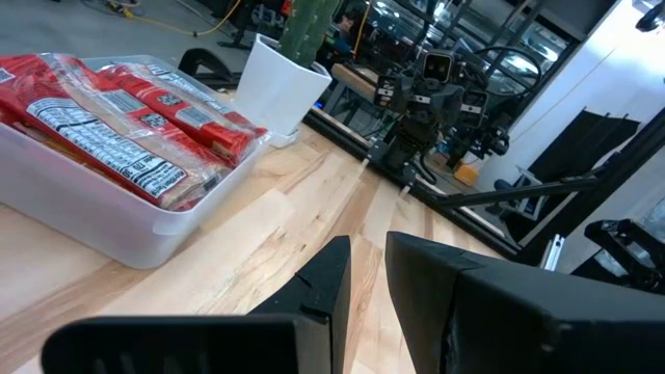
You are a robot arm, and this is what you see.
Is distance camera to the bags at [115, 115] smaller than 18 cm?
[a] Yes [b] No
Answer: b
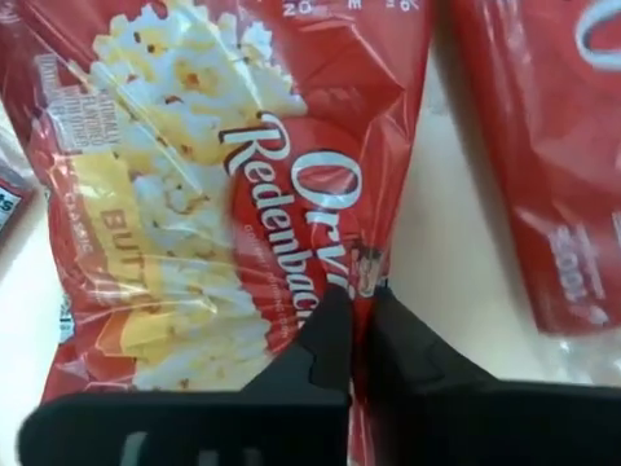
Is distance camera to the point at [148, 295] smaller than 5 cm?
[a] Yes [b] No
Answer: b
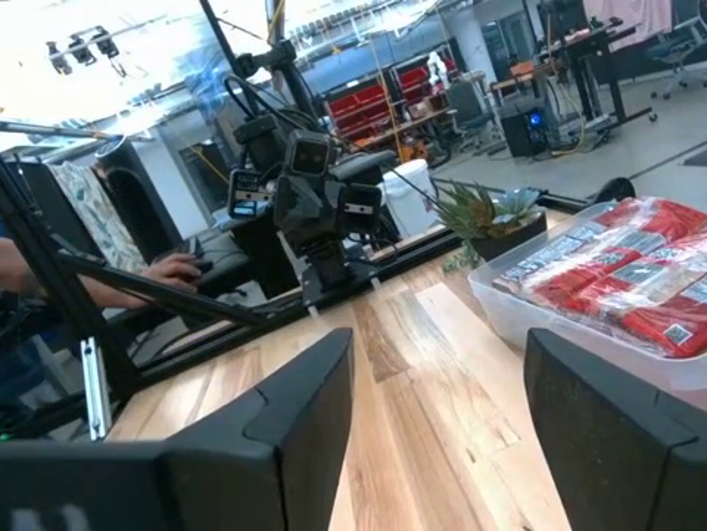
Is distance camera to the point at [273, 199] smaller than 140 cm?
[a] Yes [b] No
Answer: a
